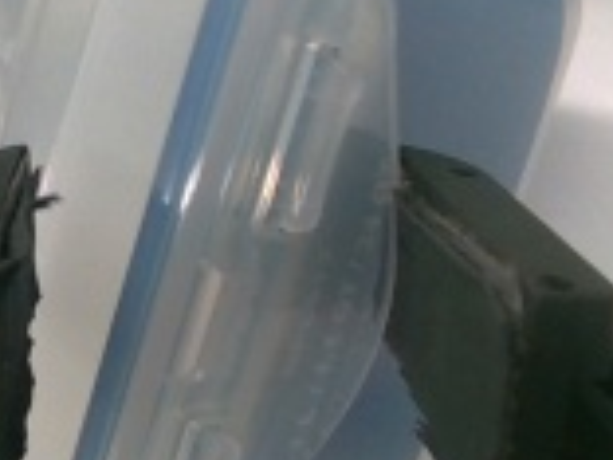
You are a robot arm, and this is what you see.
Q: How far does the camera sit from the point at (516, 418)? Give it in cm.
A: In this image, the depth of the point at (516, 418) is roughly 7.7 cm.
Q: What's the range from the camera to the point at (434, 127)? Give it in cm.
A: The depth of the point at (434, 127) is 10.7 cm.
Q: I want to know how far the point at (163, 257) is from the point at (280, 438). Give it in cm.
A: The direct distance between the point at (163, 257) and the point at (280, 438) works out to 2.9 cm.
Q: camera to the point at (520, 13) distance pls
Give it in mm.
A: The distance between the lens and the point at (520, 13) is 108 mm.
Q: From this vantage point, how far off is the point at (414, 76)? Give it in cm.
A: The depth of the point at (414, 76) is 10.1 cm.
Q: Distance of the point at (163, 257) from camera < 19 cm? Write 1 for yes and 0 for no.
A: 1
